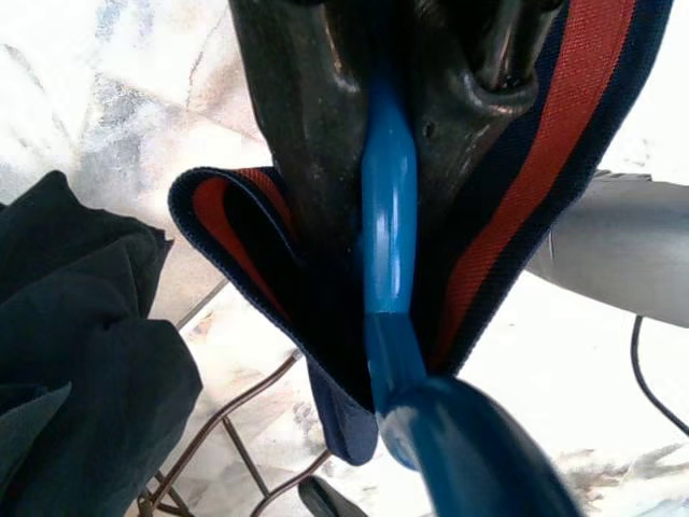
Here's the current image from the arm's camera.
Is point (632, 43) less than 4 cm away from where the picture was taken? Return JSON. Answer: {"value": false}
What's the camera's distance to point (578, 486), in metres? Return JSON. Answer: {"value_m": 1.486}
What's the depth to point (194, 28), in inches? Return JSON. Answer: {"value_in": 28.5}
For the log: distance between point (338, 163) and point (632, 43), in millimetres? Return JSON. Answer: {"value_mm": 78}
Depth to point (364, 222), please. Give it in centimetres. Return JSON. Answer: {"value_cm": 7.0}
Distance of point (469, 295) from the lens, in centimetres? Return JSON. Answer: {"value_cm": 8.5}
